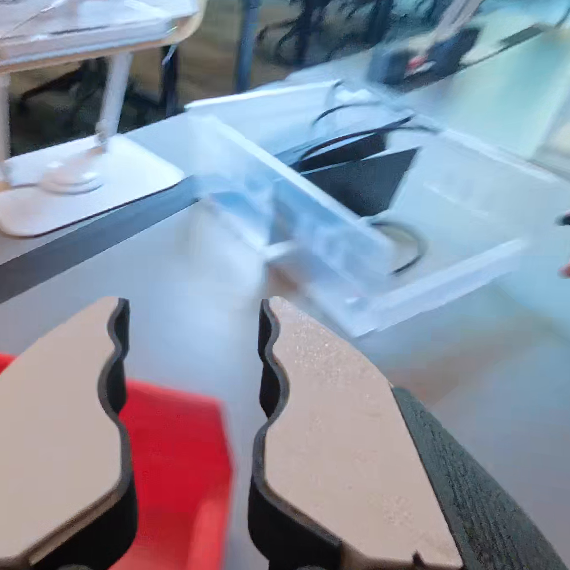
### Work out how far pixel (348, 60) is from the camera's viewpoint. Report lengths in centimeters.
108.2 cm

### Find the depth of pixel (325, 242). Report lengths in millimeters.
395 mm

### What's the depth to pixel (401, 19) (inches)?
196.9 in

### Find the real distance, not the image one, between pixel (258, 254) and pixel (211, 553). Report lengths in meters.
0.322 m

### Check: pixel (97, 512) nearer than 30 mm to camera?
No

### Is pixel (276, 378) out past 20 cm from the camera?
No

